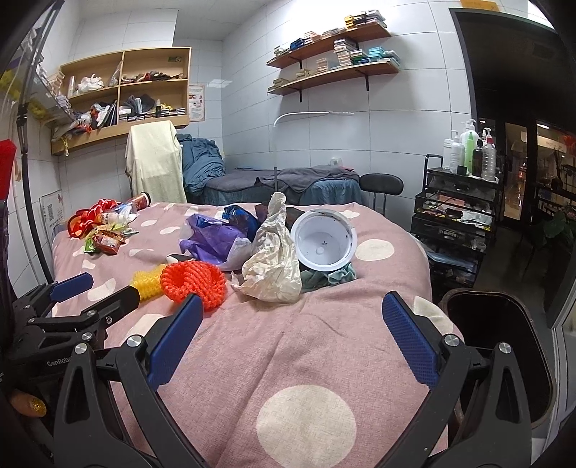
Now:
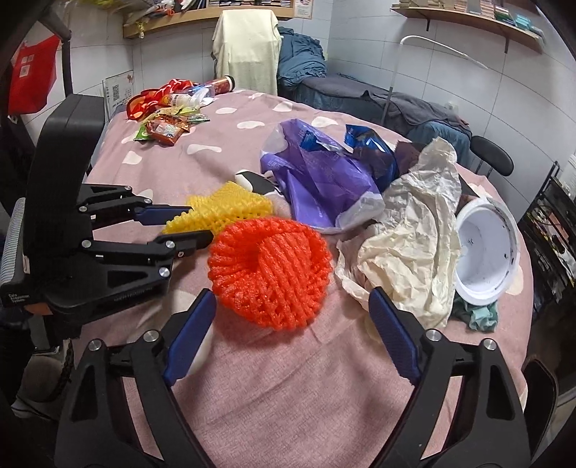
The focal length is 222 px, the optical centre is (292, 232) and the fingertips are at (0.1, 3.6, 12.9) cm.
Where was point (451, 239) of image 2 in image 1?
[286, 240]
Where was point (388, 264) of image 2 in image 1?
[254, 266]
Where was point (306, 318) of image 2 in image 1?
[215, 301]
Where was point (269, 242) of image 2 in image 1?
[187, 270]
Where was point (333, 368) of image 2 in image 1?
[235, 318]
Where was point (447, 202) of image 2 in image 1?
[280, 224]
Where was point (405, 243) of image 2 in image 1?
[264, 255]
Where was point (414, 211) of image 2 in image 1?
[269, 239]
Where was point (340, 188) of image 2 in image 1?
[224, 243]
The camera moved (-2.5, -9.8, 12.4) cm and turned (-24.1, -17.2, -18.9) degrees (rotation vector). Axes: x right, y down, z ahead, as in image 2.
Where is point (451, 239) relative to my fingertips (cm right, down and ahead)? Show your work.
Same point in image 1: (286, 240)
Lens distortion: large, but it mostly cancels out here
Without the rotation = (286, 240) rotated by (24.1, 17.2, 18.9) degrees = (371, 151)
Shift in y = 151 - 239 = -88 px
Pixels from centre = 151 - 232 = -81 px
Depth = (focal length * move down - pixels from centre * move ahead) / shift = (222 * (-9.8) - (-81) * 12.4) / (-88) = (-2175.6 - (-1004.4)) / (-88) = -1171.2 / (-88) = 13.3 cm
Right of the camera: about 11.8 cm
Down from the camera: about 0.5 cm
Offset = (right, down, depth) - fingertips = (11.8, 0.5, 13.3) - (0.1, 3.6, 12.9) = (11.7, -3.1, 0.4) cm
Between the fingers? no
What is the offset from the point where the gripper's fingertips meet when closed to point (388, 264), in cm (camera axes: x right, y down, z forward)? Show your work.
Same point in image 1: (254, 266)
Lens distortion: small
Without the rotation = (254, 266) rotated by (24.1, 17.2, 18.9) degrees = (328, 169)
Shift in y = 169 - 264 = -95 px
Pixels from centre = 169 - 232 = -63 px
Depth = (focal length * move down - pixels from centre * move ahead) / shift = (222 * (-9.8) - (-63) * 12.4) / (-95) = (-2175.6 - (-781.2)) / (-95) = -1394.4 / (-95) = 14.7 cm
Right of the camera: about 6.9 cm
Down from the camera: about 2.3 cm
Offset = (right, down, depth) - fingertips = (6.9, 2.3, 14.7) - (0.1, 3.6, 12.9) = (6.8, -1.3, 1.8) cm
Between the fingers? no
